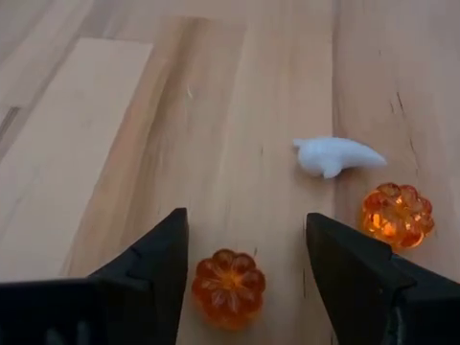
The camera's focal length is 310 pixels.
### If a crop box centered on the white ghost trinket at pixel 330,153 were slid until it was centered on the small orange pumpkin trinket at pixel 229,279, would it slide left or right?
Left

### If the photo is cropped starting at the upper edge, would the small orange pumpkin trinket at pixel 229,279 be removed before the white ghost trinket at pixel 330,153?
No

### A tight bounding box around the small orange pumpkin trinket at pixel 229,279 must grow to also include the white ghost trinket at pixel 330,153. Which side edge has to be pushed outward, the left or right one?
Right

